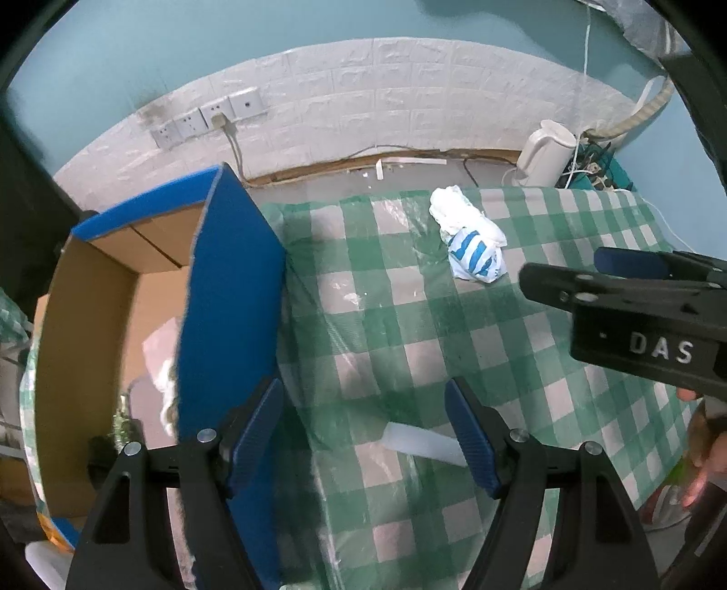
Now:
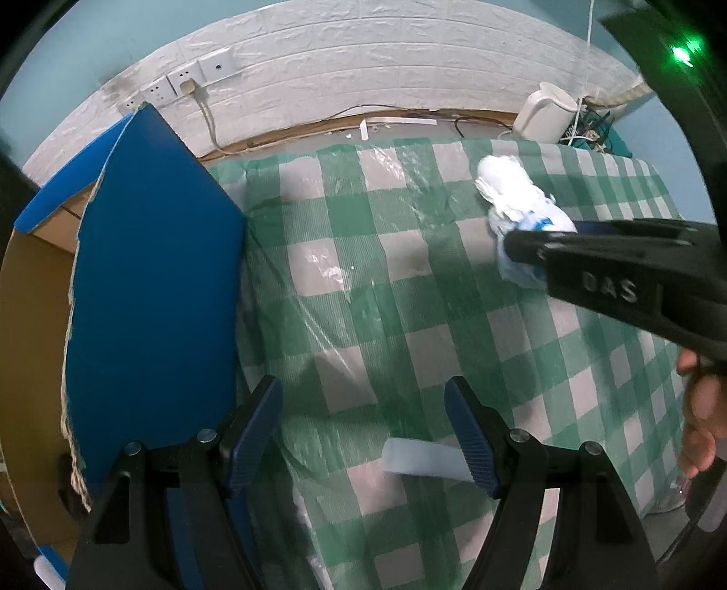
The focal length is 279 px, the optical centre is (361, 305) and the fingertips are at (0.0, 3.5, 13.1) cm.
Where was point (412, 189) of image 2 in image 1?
[414, 233]
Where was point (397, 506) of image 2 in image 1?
[394, 480]
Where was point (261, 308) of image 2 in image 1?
[296, 320]
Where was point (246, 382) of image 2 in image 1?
[280, 375]
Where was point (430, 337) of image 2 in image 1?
[423, 348]
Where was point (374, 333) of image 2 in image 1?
[380, 343]
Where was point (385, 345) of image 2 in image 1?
[388, 352]
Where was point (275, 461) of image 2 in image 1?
[297, 436]
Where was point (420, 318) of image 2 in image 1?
[415, 333]
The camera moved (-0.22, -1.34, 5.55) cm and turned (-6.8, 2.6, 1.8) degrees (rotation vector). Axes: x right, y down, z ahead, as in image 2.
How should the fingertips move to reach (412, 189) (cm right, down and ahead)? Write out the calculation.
Match in image 1: (414, 233)
Lens distortion: too large to triangulate
Depth ≈ 18.7 cm
Right of the camera ≈ 3.7 cm
Down from the camera ≈ -8.4 cm
From the fingertips = (right, down, depth) − fingertips = (3.7, -8.4, 18.7) − (0.0, 3.5, 13.1) = (3.7, -11.9, 5.6) cm
Between the fingers? no
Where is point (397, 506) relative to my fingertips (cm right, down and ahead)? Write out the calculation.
Match in image 1: (394, 480)
Lens distortion: too large to triangulate
Depth ≈ 13.5 cm
Right of the camera ≈ 2.2 cm
Down from the camera ≈ 12.1 cm
From the fingertips = (right, down, depth) − fingertips = (2.2, 12.1, 13.5) − (0.0, 3.5, 13.1) = (2.2, 8.6, 0.4) cm
Between the fingers? no
